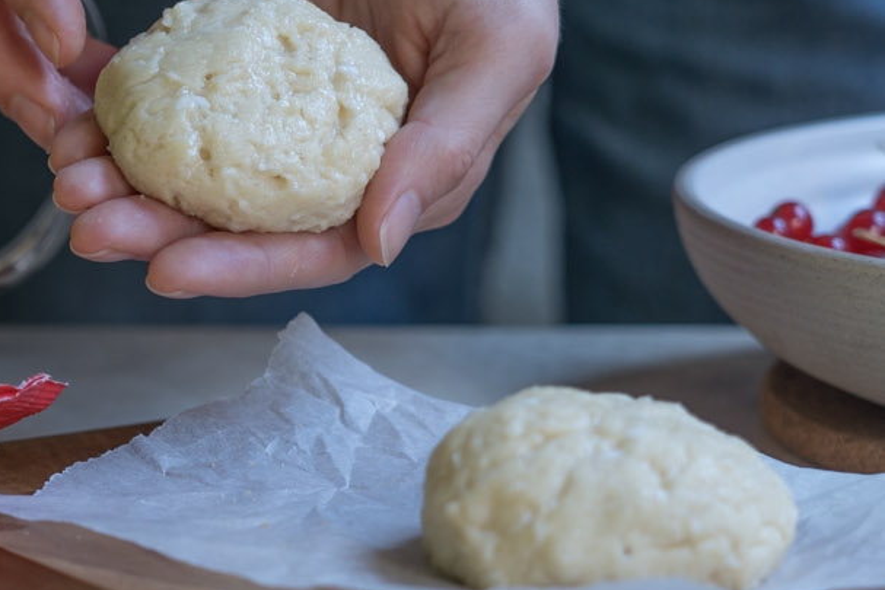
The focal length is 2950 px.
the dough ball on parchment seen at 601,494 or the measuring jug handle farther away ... The measuring jug handle.
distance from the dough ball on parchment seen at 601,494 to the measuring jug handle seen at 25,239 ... 279 mm.
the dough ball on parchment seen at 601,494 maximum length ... 85 mm.
